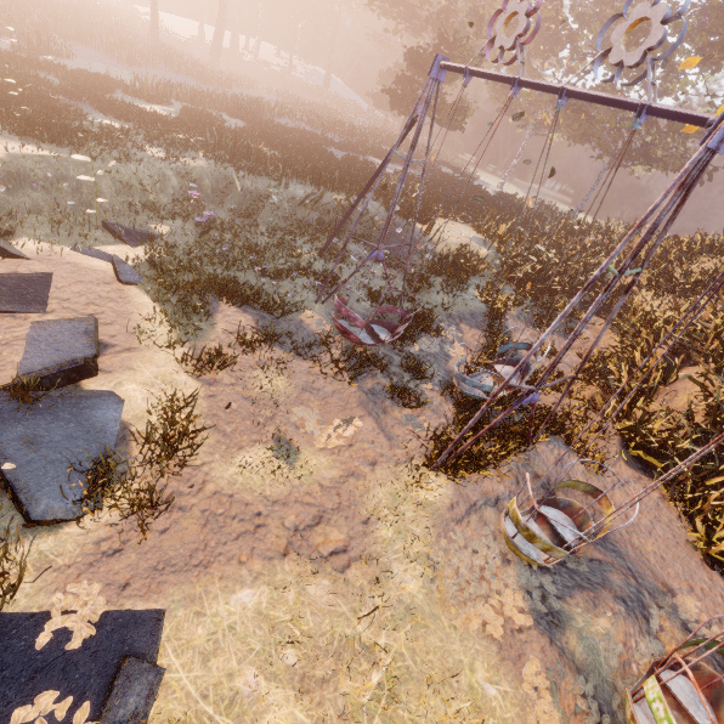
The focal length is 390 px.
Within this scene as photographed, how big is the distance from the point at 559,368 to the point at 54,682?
1354cm

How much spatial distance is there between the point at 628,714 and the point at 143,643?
557 centimetres

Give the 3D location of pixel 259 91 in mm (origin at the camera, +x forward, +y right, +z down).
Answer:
(51214, -13496, -35435)

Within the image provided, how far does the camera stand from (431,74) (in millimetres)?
8684

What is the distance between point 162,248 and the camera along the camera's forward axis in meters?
11.2

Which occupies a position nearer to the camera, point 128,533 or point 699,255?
point 128,533

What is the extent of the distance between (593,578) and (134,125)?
2149 cm

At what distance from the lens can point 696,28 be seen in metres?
30.5

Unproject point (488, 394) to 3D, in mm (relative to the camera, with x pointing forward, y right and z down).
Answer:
(9222, 2990, 764)

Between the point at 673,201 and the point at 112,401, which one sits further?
the point at 112,401

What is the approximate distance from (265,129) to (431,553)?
2803 cm

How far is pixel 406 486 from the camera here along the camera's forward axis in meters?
6.82

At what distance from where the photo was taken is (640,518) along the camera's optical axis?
26.4 ft

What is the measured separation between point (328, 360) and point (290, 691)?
251 inches

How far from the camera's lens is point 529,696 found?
4.83 m

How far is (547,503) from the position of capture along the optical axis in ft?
23.7

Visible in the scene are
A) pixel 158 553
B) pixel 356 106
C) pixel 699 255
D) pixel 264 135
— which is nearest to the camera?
pixel 158 553

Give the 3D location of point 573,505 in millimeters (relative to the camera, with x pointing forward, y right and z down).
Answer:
(7187, 3892, 2649)

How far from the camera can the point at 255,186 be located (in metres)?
15.8

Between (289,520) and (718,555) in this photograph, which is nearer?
(289,520)

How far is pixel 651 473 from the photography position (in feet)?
30.9

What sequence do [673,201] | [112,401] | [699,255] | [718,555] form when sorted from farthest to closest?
1. [699,255]
2. [718,555]
3. [112,401]
4. [673,201]

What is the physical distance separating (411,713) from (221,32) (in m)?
67.5
